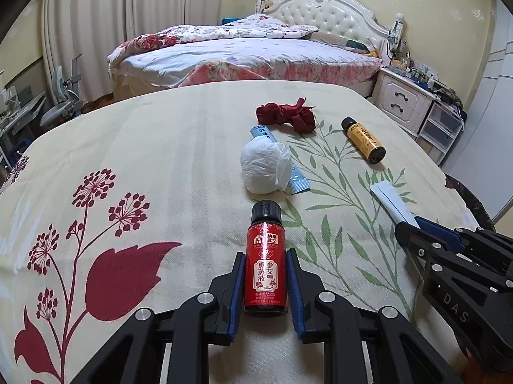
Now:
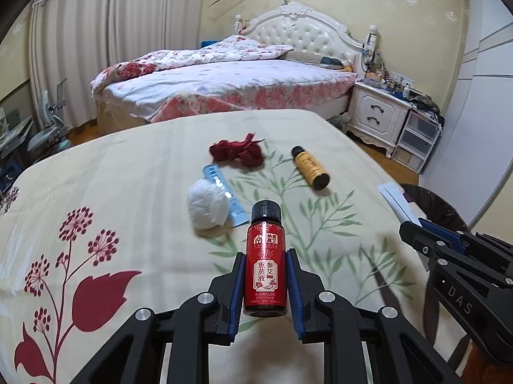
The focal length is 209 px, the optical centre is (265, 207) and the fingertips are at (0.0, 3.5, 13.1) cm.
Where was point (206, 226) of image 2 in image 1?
[265, 190]
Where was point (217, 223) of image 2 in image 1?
[279, 186]
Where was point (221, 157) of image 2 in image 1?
[269, 121]
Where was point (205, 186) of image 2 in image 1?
[267, 143]
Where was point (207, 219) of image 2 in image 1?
[268, 181]
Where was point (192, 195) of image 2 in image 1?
[250, 153]
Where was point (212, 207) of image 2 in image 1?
[278, 167]
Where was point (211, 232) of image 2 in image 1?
[268, 197]
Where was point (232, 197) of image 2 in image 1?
[289, 161]
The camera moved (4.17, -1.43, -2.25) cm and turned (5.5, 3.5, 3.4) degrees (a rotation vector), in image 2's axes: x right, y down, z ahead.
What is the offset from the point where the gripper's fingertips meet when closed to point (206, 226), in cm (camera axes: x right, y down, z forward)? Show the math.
Same point in image 1: (265, 190)
Lens distortion: small
Without the rotation = (265, 190) rotated by (-5.5, -3.5, -3.4) degrees = (252, 210)
Disparity in x = 252 − 206 = 46 px
Pixels from centre = 252 − 265 = -13 px
Depth = (focal length × move right − pixels from centre × move ahead) ÷ disparity = (209 × 4.17 − (-13) × (-2.25)) ÷ 46 = (871.53 − 29.25) ÷ 46 = 842.28 ÷ 46 = 18.3 cm
Right of the camera ≈ -5.4 cm
Down from the camera ≈ 1.8 cm
Offset = (right, down, depth) − fingertips = (-5.4, 1.8, 18.3) − (0.0, 3.5, 13.1) = (-5.4, -1.7, 5.2) cm
Would closing now pinch that exact spot? no
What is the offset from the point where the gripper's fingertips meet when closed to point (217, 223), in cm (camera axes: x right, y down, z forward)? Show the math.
Same point in image 1: (279, 186)
Lens distortion: small
Without the rotation = (279, 186) rotated by (-5.5, -3.5, -3.4) degrees = (266, 206)
Disparity in x = 266 − 217 = 49 px
Pixels from centre = 266 − 265 = 1 px
Depth = (focal length × move right − pixels from centre × move ahead) ÷ disparity = (209 × 4.17 − 1 × (-2.25)) ÷ 49 = (871.53 − (-2.25)) ÷ 49 = 873.78 ÷ 49 = 17.8 cm
Right of the camera = (x − centre x) × depth ÷ focal length = (217 − 265) × 17.8 ÷ 209 = -4.1 cm
Down from the camera = (y − centre y) × depth ÷ focal length = (223 − 207) × 17.8 ÷ 209 = 1.4 cm
Offset = (right, down, depth) − fingertips = (-4.1, 1.4, 17.8) − (0.0, 3.5, 13.1) = (-4.1, -2.1, 4.7) cm
Would closing now pinch that exact spot? no
